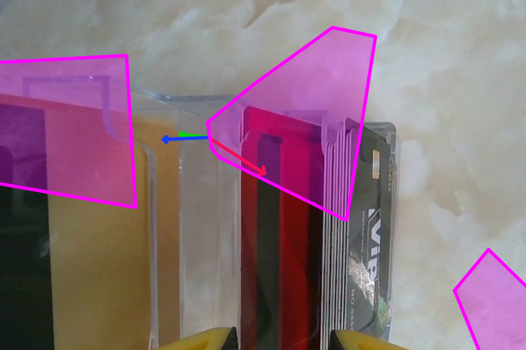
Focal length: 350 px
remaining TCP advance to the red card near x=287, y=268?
2.7 cm
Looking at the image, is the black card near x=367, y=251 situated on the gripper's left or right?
right
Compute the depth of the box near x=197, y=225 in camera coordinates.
18.5 cm
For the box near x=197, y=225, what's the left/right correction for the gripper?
left by 4.5 cm
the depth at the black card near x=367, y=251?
13.3 cm
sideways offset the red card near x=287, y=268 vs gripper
right by 0.1 cm
